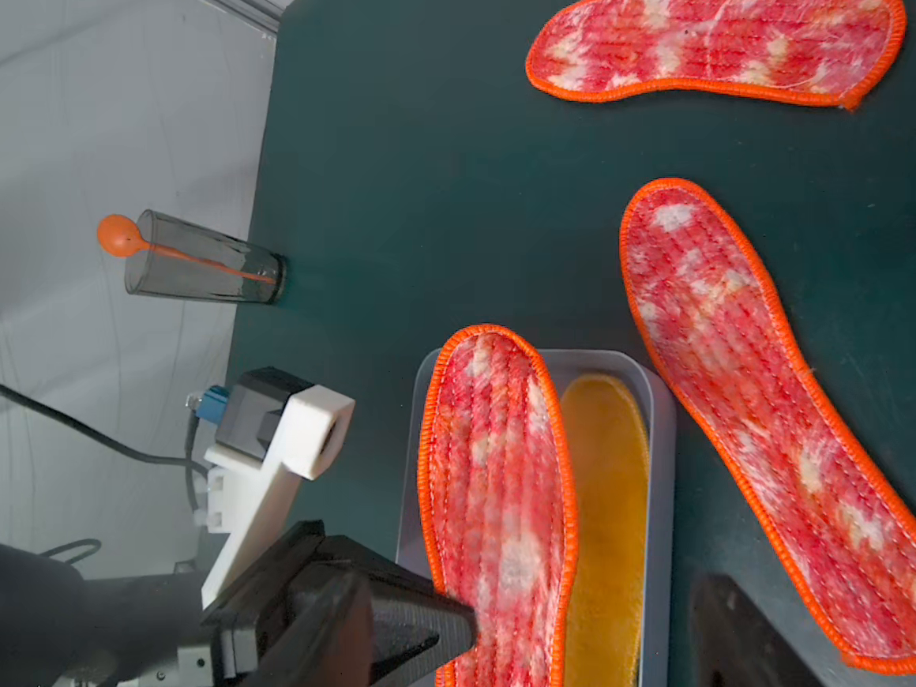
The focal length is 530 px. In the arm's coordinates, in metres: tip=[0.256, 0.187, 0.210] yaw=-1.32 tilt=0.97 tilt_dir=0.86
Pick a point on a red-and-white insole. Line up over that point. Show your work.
Red-and-white insole: pixel (493, 458)
Going straight down, the gripper lands at: (802, 532)
Offset right in the picture ≈ -0.102 m
Offset up in the picture ≈ 0.028 m
Picture right, in the arm's axes = (cos(yaw), sin(yaw)) = (cos(-1.32), sin(-1.32)) = (0.248, -0.969)
Picture up, in the arm's axes = (-sin(yaw), cos(yaw)) = (0.969, 0.248)
Move = offset right × picture right + offset up × picture up = -0.102 × (0.248, -0.969) + 0.028 × (0.969, 0.248) = (0.002, 0.106) m
Target = tip + move = (0.256, 0.187) + (0.002, 0.106) = (0.258, 0.293) m
Distance to move = √(0.002² + 0.106²) = 0.106 m
Lined up before moving (within 0.02 m)? 0.106 ≥ 0.02, so no
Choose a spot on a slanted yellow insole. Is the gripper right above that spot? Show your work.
Slanted yellow insole: pixel (603, 422)
Going straight down, the gripper lands at: (802, 532)
Offset right in the picture ≈ -0.089 m
Offset up in the picture ≈ 0.049 m
Picture right, in the arm's axes = (cos(yaw), sin(yaw)) = (cos(-1.32), sin(-1.32)) = (0.248, -0.969)
Picture up, in the arm's axes = (-sin(yaw), cos(yaw)) = (0.969, 0.248)
Move = offset right × picture right + offset up × picture up = -0.089 × (0.248, -0.969) + 0.049 × (0.969, 0.248) = (0.025, 0.098) m
Target = tip + move = (0.256, 0.187) + (0.025, 0.098) = (0.281, 0.285) m
Distance to move = √(0.025² + 0.098²) = 0.101 m
Lined up (within 0.02 m)? 0.101 ≥ 0.02, so no
